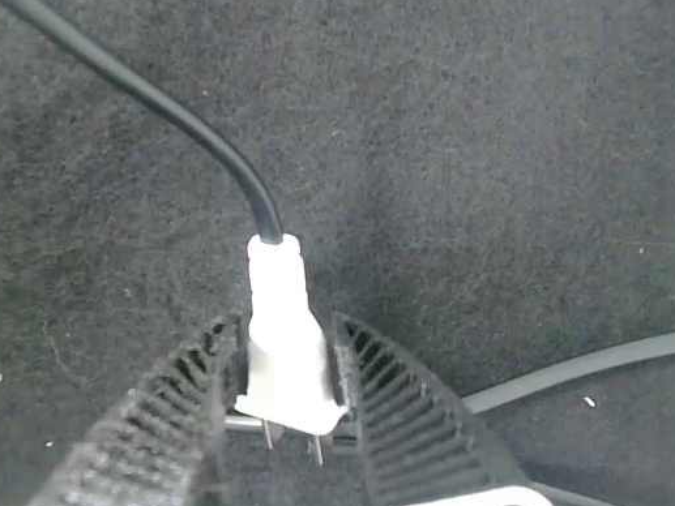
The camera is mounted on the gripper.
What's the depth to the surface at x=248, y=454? 5.7 in
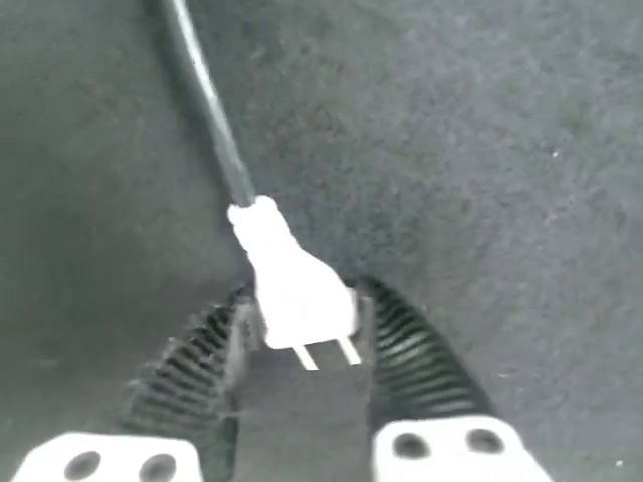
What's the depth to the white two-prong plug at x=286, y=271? 4.4 in
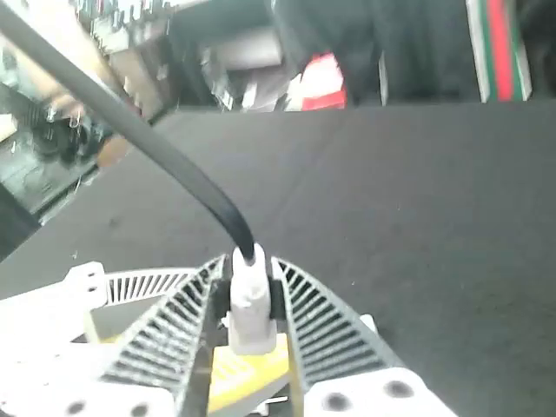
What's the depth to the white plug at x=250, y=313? 4.5 in
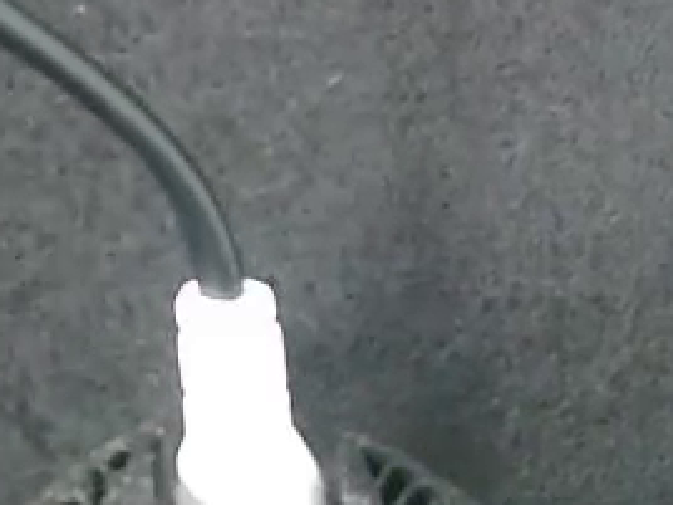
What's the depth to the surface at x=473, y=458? 5.5 in
